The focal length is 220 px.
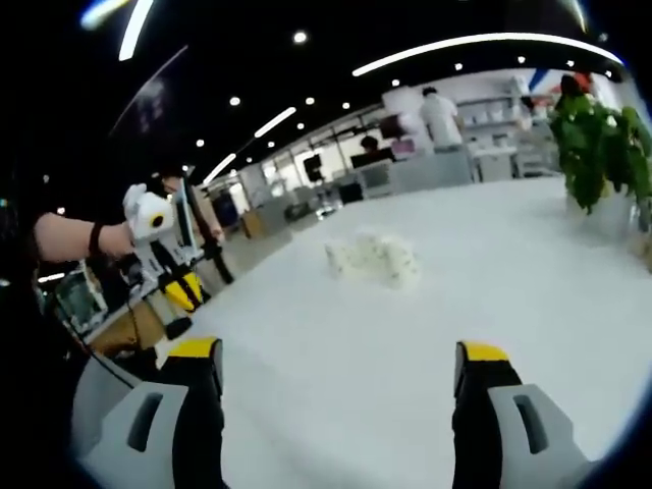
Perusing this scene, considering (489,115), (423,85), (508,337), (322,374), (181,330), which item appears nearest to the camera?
(508,337)

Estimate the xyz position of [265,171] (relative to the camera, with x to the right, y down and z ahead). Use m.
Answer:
(-1.962, -2.087, 5.427)

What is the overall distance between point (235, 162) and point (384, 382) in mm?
6204

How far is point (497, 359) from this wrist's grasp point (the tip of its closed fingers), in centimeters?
8.6

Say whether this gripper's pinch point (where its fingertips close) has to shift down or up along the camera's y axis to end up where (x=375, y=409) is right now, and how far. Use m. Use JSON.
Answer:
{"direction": "down", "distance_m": 0.112}

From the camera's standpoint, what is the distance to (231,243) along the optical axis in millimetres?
5509

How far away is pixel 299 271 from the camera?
592 mm

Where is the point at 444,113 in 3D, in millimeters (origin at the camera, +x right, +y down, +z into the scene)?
(1141, -1430, 1767)

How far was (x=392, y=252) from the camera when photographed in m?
0.356

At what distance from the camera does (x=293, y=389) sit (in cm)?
23.1

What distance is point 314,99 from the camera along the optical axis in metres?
3.664

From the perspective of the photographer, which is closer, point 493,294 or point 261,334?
point 493,294

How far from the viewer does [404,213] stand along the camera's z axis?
0.772 meters

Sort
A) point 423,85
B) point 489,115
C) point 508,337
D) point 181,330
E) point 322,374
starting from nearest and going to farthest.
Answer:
point 508,337 → point 322,374 → point 181,330 → point 489,115 → point 423,85

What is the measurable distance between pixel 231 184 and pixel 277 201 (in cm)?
139.6

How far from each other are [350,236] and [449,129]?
6.529ft

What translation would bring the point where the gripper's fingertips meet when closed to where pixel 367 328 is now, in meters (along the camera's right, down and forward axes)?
(0.033, 0.064, 0.175)

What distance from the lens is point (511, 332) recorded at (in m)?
0.185

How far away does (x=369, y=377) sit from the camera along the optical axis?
220 millimetres

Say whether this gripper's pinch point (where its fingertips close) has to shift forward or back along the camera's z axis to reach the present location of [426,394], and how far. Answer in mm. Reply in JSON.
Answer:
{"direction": "forward", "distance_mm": 44}

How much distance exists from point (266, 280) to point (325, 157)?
5.732 m

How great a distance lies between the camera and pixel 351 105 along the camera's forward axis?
15.554ft

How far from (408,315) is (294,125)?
607.5cm

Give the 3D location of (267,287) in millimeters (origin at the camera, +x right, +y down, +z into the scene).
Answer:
(-187, 107, 553)

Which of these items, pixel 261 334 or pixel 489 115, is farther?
pixel 489 115

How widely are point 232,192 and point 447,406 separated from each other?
6.154 metres

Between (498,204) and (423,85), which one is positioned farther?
(423,85)
